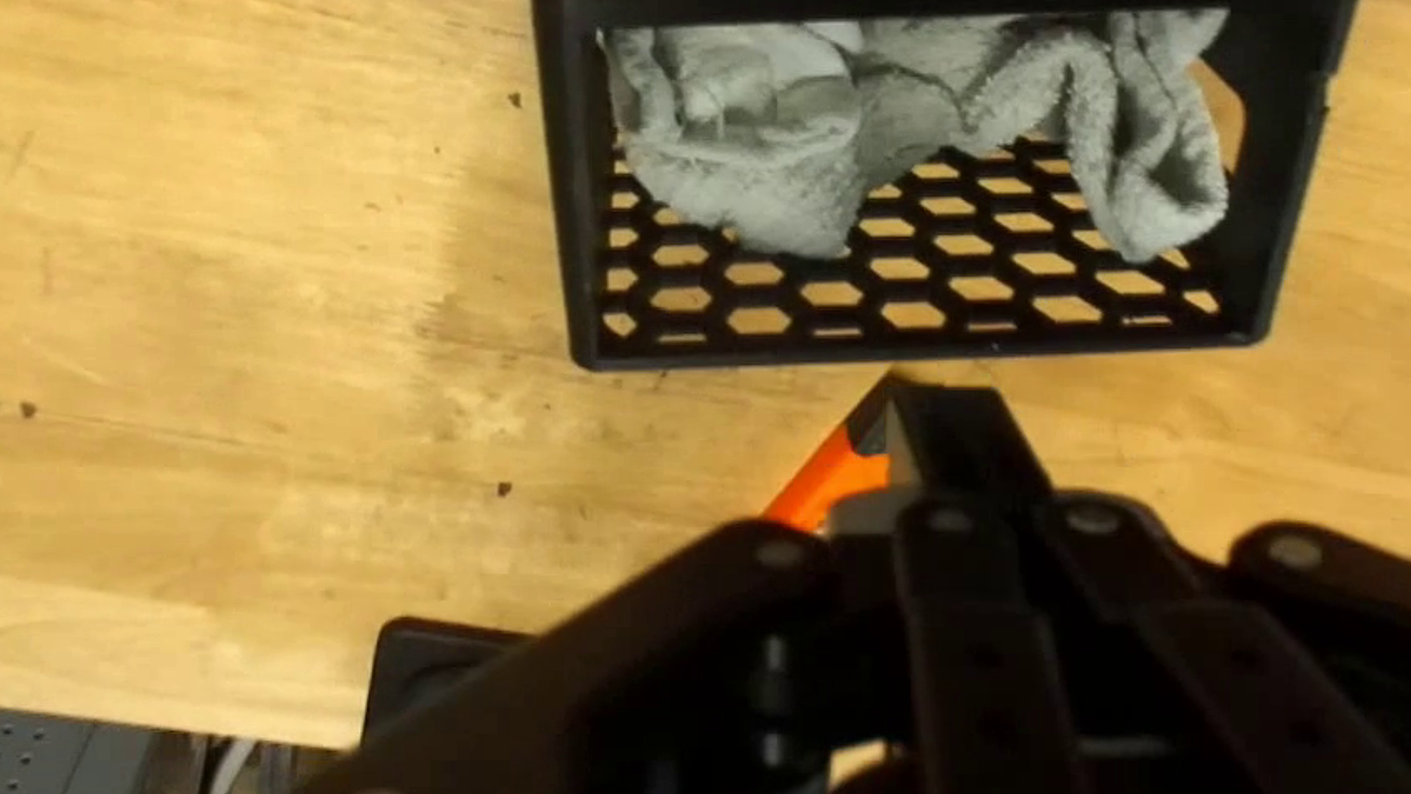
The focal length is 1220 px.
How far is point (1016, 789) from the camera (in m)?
0.08
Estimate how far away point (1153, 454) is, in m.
0.43
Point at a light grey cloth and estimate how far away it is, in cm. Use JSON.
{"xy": [779, 115], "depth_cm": 24.5}
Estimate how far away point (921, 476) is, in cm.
14.4
